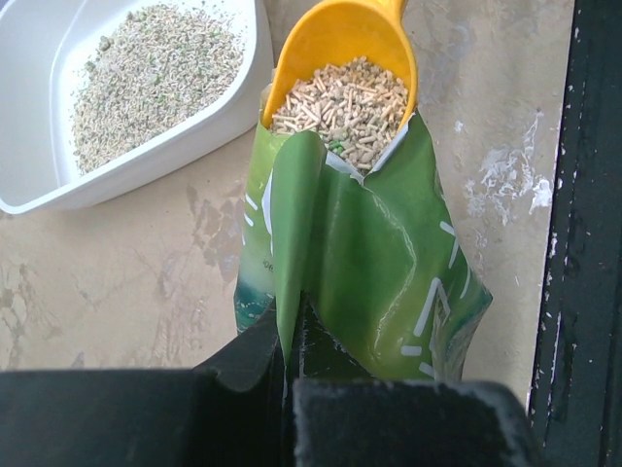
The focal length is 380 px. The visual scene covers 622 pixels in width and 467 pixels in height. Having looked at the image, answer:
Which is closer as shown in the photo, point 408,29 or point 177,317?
point 408,29

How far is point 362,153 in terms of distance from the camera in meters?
0.17

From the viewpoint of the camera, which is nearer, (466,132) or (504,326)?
(504,326)

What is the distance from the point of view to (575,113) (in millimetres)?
270

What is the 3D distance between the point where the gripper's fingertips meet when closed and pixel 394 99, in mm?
97

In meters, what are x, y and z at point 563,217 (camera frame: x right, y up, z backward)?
(0.174, 0.014, -0.265)

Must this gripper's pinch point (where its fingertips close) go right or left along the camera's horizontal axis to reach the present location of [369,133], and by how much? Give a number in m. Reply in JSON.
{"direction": "right", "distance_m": 0.032}

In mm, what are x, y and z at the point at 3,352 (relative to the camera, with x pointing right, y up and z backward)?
(-412, -152, -492)

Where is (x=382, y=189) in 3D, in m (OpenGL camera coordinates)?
(0.026, 0.019, -0.150)

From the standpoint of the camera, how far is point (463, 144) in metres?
0.30

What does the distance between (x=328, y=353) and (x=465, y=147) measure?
0.856 feet

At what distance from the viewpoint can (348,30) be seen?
157 mm

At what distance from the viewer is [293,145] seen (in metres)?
0.13

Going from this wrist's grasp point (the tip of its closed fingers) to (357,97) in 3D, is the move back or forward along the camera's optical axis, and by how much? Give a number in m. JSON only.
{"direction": "forward", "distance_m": 0.021}

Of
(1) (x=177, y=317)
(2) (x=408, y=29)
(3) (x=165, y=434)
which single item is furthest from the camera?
(1) (x=177, y=317)

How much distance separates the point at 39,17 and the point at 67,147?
0.15m

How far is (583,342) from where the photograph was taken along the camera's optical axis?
250 mm

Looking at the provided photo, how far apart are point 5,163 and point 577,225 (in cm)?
56.3

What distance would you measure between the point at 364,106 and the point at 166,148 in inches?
8.92

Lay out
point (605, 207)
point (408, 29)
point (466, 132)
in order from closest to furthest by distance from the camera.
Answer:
1. point (605, 207)
2. point (466, 132)
3. point (408, 29)

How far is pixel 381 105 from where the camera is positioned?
16.9 centimetres

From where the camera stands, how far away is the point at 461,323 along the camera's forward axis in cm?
18.2

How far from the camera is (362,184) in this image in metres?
0.15

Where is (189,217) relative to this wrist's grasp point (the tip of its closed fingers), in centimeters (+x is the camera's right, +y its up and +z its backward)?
(-12.7, 4.5, -25.0)

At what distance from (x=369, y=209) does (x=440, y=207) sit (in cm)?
3.1

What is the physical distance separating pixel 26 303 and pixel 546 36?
0.63 meters

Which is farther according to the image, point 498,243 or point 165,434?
point 498,243
